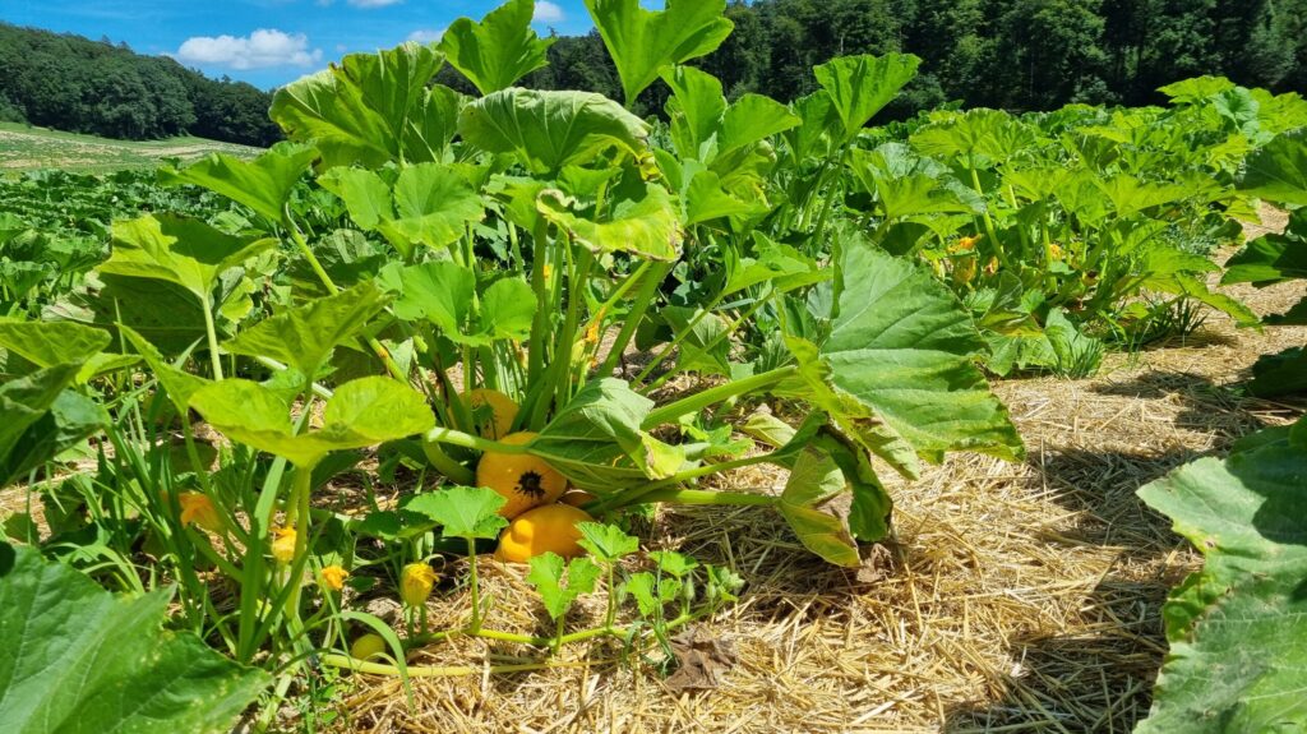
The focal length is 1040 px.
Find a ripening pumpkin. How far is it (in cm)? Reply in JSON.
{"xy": [543, 532], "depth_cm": 171.0}
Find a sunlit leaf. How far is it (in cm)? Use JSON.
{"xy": [550, 127], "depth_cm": 160.5}
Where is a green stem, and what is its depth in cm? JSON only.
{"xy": [673, 483], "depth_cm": 176.4}
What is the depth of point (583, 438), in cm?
159.6
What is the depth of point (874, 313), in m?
1.69
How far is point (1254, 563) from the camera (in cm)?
120.0
